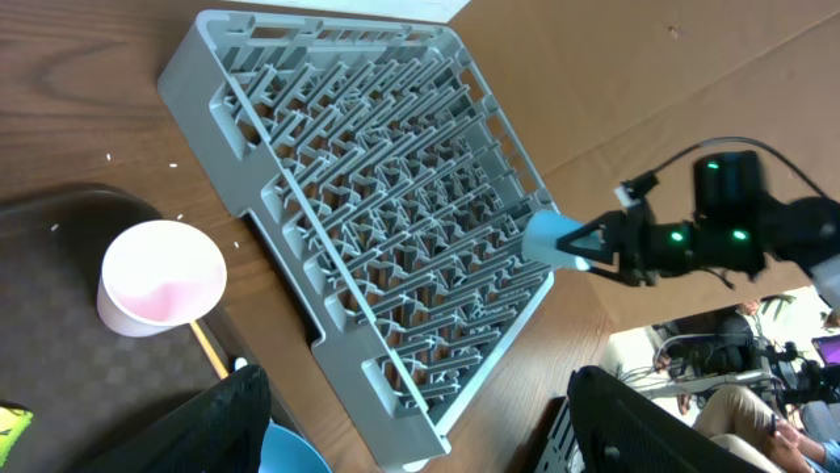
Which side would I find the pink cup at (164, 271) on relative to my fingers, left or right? Going by the photo, left.
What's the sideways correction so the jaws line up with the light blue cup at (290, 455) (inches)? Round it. Close to 4 in to the left.
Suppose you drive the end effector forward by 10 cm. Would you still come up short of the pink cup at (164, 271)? yes
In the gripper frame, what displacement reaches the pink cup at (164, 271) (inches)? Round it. It's 8 in to the left, 4 in down and 8 in forward in the gripper's frame.
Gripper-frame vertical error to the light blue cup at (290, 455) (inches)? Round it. It's 10 in down in the gripper's frame.
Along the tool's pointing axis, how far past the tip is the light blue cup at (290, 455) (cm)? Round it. 17 cm forward.
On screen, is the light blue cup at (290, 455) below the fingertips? Yes.
